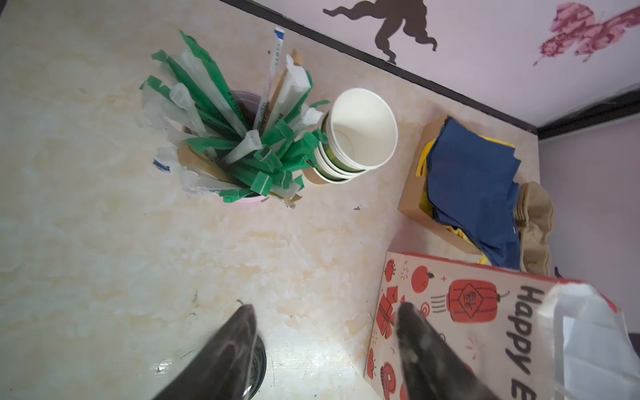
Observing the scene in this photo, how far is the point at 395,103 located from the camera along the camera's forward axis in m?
0.489

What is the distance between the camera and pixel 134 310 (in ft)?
0.969

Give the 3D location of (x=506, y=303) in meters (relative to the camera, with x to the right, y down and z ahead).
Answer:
(0.176, 0.102, 0.215)

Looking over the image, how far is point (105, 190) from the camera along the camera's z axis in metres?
0.300

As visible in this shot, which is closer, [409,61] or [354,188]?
[354,188]

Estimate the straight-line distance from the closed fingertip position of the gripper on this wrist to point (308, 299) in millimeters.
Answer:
305

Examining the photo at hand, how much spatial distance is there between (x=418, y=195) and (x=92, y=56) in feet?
1.780

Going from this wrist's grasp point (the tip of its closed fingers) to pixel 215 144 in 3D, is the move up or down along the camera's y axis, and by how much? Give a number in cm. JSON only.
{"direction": "up", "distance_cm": 8.8}

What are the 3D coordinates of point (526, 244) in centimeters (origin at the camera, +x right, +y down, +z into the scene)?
(46.6, 11.6, 51.3)

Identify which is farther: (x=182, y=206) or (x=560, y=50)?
(x=560, y=50)

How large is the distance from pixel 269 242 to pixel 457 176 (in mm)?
390

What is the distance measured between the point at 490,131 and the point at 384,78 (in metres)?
0.332

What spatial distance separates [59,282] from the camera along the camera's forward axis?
0.900 feet

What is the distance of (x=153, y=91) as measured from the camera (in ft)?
0.468

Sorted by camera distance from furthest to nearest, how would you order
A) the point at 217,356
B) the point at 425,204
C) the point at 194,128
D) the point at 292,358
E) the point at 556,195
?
the point at 556,195
the point at 425,204
the point at 292,358
the point at 194,128
the point at 217,356

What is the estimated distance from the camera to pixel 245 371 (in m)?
0.082

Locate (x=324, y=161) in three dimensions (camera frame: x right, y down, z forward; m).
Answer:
(0.002, -0.033, 0.273)

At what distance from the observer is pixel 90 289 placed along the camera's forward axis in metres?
0.283

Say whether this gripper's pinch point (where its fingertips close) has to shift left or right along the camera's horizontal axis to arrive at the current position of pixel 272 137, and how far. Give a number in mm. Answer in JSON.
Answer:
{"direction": "left", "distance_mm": 43}

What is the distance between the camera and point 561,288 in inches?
7.60

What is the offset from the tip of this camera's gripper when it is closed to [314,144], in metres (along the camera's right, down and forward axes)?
(-0.006, -0.085, 0.086)

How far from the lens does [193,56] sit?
0.175m

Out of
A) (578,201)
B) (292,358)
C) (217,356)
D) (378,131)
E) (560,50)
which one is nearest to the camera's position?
(217,356)

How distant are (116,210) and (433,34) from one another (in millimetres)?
622

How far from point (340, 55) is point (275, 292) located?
1.421 ft

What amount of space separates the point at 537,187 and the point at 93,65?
0.868 m

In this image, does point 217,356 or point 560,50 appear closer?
point 217,356
